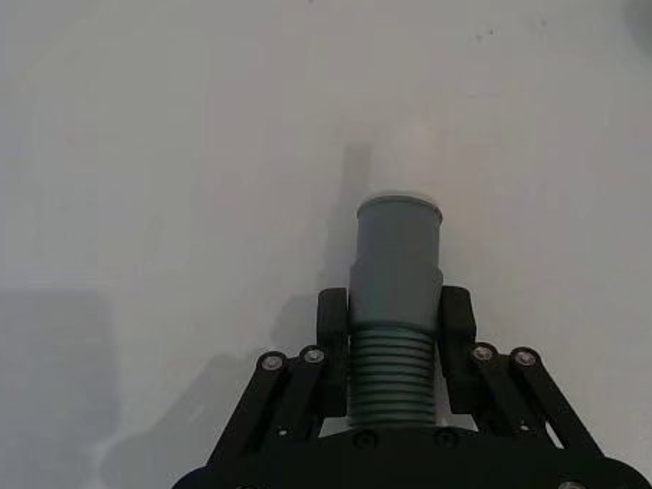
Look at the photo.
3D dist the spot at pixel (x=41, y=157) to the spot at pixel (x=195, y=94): 6 cm
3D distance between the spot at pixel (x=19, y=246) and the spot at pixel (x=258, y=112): 9 cm
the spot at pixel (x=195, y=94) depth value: 21 cm
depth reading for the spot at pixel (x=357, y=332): 15 cm
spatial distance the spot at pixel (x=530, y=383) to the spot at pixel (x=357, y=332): 5 cm
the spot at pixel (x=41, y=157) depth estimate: 20 cm
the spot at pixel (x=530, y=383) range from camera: 13 cm
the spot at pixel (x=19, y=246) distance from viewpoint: 19 cm
